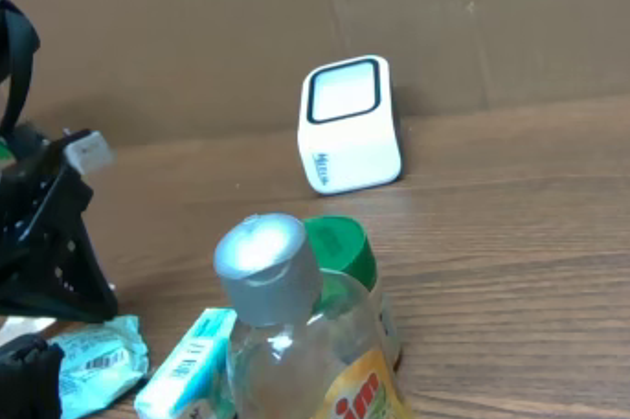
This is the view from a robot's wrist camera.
(1) With scissors working up from the picture's bottom, which of the bottle at x=318, y=373 or the scanner do they reach first?
Solution: the bottle
(2) If the photo were read like a map with north at the top, which of the bottle at x=318, y=373 or the scanner would be further south?
Solution: the bottle
(3) Applying a synthetic depth-of-field filter focused right near the lens, which would lose less detail, the bottle at x=318, y=373 or the scanner?
Solution: the bottle
(4) Dragging both straight at the camera, does the scanner reach it after the bottle at x=318, y=373?
Solution: yes
